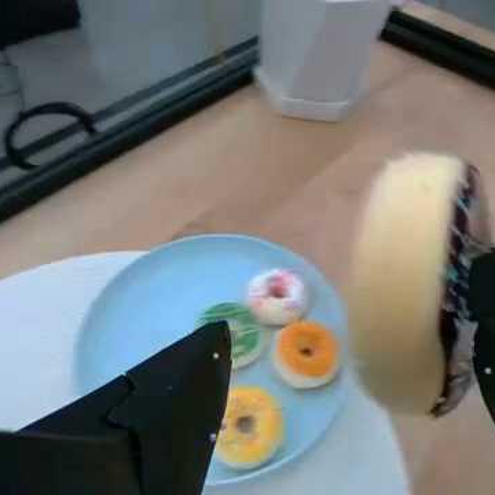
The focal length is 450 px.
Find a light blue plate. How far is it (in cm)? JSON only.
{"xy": [195, 272], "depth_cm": 35.6}
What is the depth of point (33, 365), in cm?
30.2
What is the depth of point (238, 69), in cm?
53.4
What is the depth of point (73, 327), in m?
0.323
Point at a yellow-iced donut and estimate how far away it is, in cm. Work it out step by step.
Pixel: (253, 431)
Opposite edges: (242, 467), (262, 390)
Apparent size = √((262 - 242)² + (467 - 390)²) = 80 px
Actual size ≈ 4.7 cm
Depth = focal length · actual size / apparent size = 450 · 4.7 / 80 = 26.4 cm
